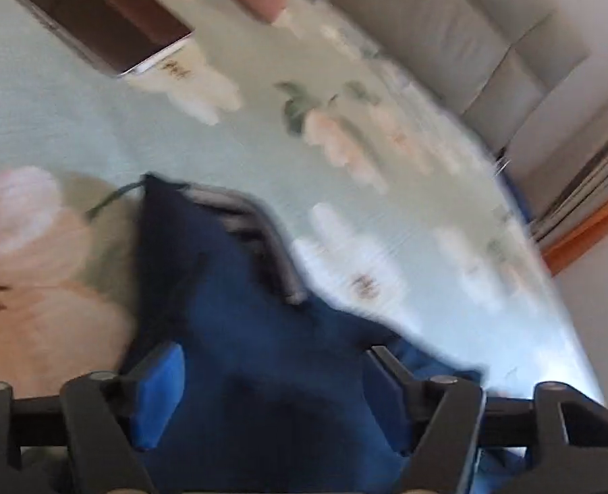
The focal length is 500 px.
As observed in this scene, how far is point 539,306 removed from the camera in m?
1.158

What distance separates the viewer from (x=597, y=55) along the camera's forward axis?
187.6 cm

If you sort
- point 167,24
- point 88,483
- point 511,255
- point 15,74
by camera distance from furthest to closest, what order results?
point 511,255 > point 167,24 > point 15,74 > point 88,483

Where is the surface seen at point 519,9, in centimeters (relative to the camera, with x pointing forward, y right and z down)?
(155.4, 78.6, -84.4)

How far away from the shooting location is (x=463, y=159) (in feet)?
4.867

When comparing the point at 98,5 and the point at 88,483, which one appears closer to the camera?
the point at 88,483

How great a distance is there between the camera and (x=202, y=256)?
33.6 cm

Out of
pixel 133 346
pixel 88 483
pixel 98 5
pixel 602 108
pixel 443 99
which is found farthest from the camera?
pixel 602 108

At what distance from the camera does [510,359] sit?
789 millimetres

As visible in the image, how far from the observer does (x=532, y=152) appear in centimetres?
223.3

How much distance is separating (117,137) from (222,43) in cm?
36.4

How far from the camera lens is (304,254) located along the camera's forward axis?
0.521m

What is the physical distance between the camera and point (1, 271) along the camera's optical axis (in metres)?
0.264

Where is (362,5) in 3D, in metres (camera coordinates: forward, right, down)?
(1.454, 0.190, -0.756)

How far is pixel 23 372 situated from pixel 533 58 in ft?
6.432

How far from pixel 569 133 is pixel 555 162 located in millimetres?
163

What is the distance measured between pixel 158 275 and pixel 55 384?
0.102 m

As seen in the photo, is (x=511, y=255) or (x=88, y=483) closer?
(x=88, y=483)

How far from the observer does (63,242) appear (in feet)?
1.022

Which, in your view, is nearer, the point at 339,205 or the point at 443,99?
the point at 339,205

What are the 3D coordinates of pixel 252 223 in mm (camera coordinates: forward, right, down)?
(400, -41, -18)

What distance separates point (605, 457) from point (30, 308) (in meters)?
0.291

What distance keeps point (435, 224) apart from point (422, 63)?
0.938m
